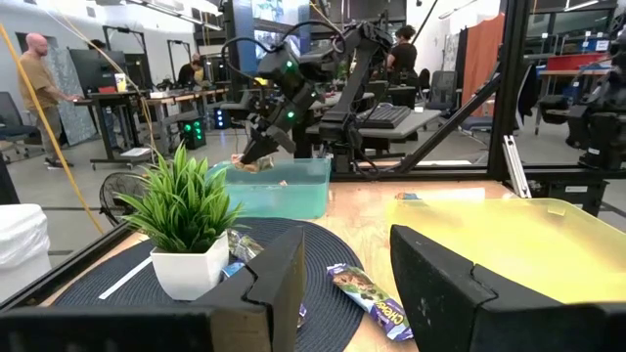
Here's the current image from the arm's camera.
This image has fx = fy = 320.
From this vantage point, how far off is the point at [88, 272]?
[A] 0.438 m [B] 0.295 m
[A]
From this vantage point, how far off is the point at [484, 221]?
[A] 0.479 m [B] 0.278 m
[A]
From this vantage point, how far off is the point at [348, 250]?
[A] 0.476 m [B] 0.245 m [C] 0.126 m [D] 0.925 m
[A]
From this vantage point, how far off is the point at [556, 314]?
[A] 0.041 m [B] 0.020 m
[A]
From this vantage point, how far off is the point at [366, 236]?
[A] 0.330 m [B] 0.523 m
[B]
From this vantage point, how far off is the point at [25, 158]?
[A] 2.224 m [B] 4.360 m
[B]
